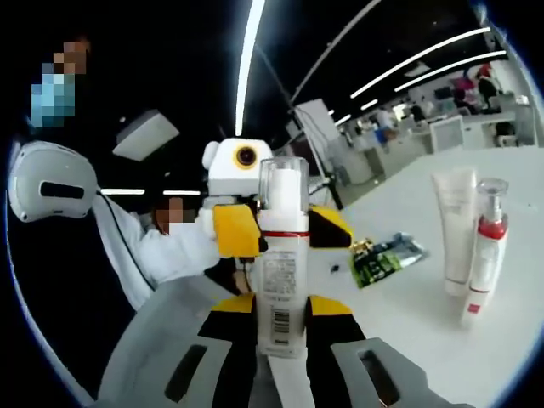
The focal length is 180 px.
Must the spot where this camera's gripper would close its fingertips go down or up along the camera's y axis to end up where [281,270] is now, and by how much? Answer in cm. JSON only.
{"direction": "up", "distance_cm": 2.5}

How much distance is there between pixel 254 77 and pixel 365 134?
6.916ft

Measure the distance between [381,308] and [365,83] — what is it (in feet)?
15.260

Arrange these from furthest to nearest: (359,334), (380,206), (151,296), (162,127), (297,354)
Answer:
(162,127) > (380,206) > (151,296) > (297,354) > (359,334)

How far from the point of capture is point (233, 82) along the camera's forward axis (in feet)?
6.922

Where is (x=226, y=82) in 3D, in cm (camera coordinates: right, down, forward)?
(-83.8, -193.1, 205.2)

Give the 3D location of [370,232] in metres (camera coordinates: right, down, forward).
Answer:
(0.239, 0.054, 0.457)

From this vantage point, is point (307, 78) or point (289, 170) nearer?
point (289, 170)

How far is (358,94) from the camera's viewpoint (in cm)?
344.9

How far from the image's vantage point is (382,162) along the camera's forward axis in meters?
2.494

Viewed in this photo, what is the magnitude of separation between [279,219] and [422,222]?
434 millimetres

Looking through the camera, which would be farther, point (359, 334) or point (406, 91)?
point (406, 91)

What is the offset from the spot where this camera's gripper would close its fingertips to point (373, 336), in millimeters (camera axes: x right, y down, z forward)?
(115, 117, 58)

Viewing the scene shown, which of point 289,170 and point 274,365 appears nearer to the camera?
point 289,170

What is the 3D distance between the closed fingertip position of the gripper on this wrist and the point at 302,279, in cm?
4.0

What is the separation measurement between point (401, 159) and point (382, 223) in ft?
7.652

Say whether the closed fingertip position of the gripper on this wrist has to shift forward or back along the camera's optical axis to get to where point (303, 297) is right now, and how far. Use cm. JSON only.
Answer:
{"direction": "back", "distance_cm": 3.6}

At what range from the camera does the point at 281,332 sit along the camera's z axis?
0.290 feet

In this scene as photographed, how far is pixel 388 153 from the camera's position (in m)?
2.281

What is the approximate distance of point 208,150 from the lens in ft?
0.635

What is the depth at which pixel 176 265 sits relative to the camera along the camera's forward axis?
271 millimetres

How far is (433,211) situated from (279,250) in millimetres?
479

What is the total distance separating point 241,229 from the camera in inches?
3.53

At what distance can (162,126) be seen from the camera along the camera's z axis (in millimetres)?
2038

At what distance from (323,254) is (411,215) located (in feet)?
0.904

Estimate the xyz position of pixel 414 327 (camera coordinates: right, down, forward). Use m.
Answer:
(0.176, 0.154, 0.157)

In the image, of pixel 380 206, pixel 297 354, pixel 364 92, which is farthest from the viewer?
pixel 364 92
